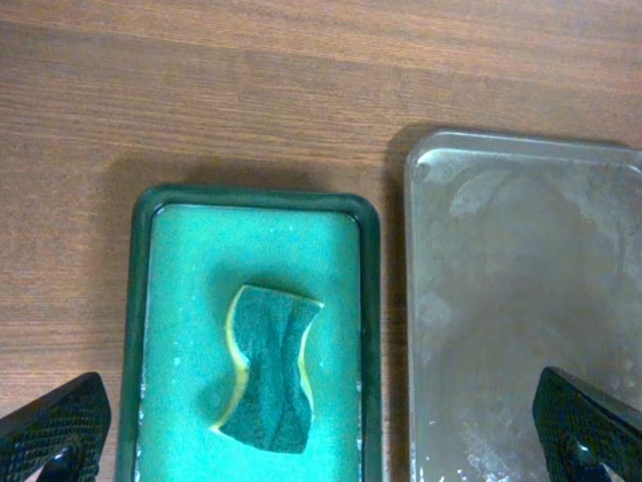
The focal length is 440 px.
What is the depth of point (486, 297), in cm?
40.3
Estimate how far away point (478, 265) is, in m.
0.407
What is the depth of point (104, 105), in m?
0.369
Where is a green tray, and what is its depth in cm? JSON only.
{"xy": [167, 194], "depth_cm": 34.1}
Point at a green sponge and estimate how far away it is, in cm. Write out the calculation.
Pixel: (265, 421)
Edges: (259, 447), (278, 291)
Apparent span = √((278 - 259)² + (447 - 291)²) = 157 px
Real span ≈ 11.3 cm
Distance from the camera = focal length · real span / apparent span = 440 · 11.3 / 157 = 31.7 cm
